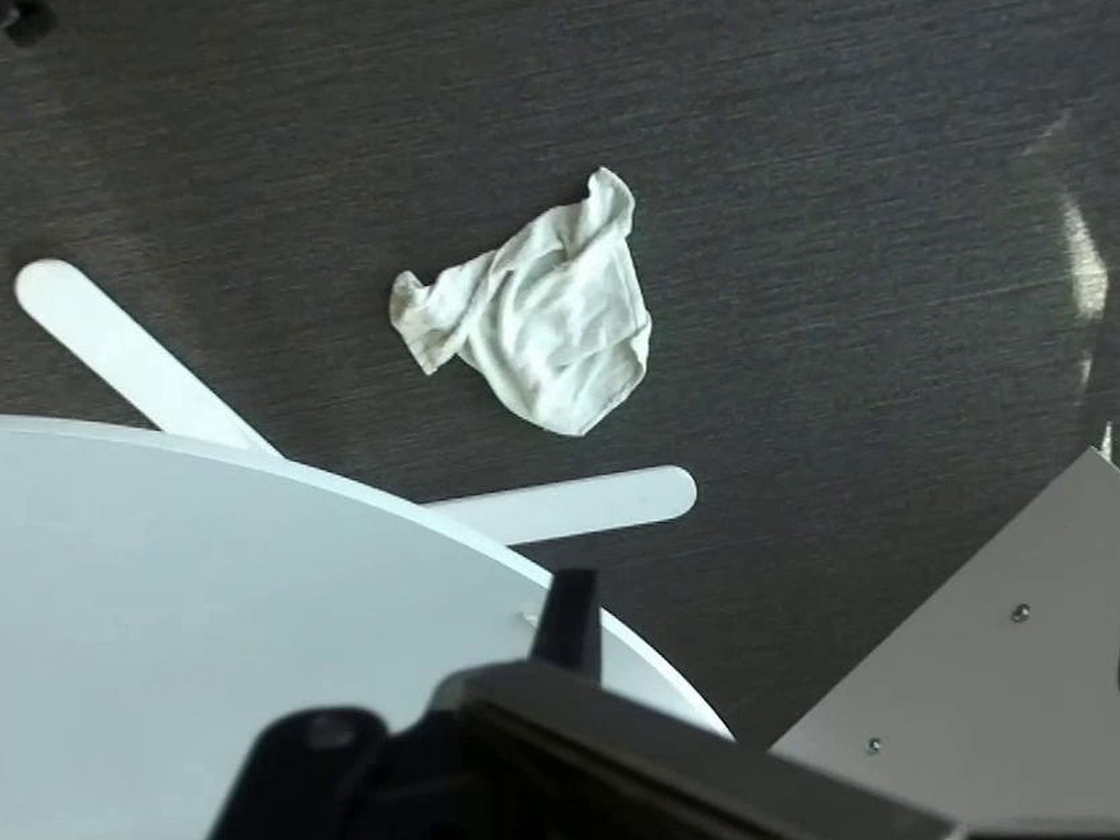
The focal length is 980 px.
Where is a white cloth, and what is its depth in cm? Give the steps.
Position in the image: (536, 310)
Edges: (505, 246), (598, 421)
Span in pixels = sqrt((598 - 505)**2 + (421 - 246)**2) = 198 px
True span ~ 26.1 cm
Distance from the camera = focal length * true span / span in pixels = 980 * 26.1 / 198 = 129.2 cm
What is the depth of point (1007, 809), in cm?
42.4
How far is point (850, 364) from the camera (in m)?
1.368
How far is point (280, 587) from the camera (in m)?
0.554
